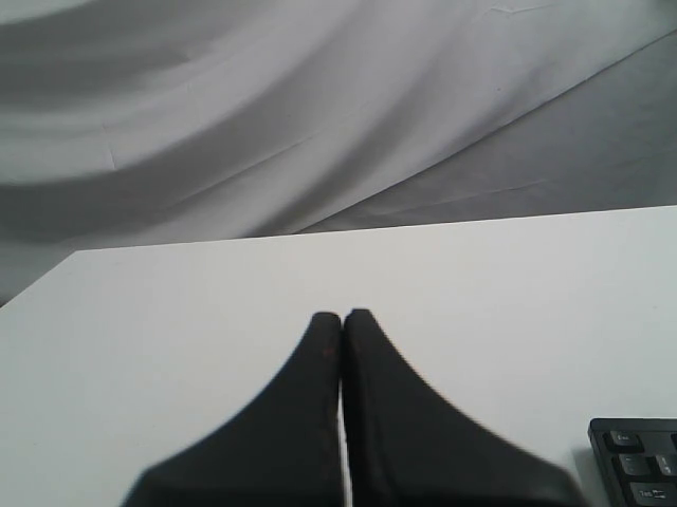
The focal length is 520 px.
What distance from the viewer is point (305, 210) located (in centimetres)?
123.5

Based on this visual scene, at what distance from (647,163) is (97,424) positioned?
1150mm

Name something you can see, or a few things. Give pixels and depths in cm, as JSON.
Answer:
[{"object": "keyboard", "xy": [634, 464], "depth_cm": 27.7}]

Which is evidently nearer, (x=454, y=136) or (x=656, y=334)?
(x=656, y=334)

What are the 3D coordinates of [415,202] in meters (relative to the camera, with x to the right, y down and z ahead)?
(0.184, -0.065, 1.219)

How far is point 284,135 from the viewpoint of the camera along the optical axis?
114.9 centimetres

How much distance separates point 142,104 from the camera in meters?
1.107

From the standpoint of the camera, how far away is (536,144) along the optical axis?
3.717 feet

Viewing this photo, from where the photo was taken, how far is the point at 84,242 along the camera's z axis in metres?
1.235

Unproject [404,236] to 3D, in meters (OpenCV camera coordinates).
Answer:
(0.079, 0.007, 0.604)

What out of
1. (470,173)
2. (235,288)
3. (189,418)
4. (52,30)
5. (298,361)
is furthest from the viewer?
(470,173)

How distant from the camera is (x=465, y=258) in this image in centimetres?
54.0

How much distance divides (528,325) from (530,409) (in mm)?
95

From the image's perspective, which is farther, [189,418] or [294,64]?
[294,64]

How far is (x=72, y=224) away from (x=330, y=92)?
26.38 inches

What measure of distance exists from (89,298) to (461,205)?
0.855m

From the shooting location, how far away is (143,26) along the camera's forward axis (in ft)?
3.414

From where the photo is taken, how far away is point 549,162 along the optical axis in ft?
3.764
